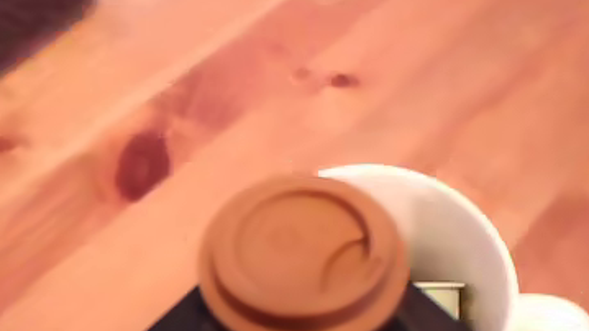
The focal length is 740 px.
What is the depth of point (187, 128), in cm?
36.7
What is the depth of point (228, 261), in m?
0.105
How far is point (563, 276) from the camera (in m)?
0.302
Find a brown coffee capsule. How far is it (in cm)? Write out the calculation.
Position in the image: (302, 261)
Endpoints: (197, 264), (409, 264)
Apparent size = 409 - 197 = 212 px
Real size ≈ 3.1 cm
Depth = focal length × real size / apparent size = 740 × 3.1 / 212 = 10.8 cm
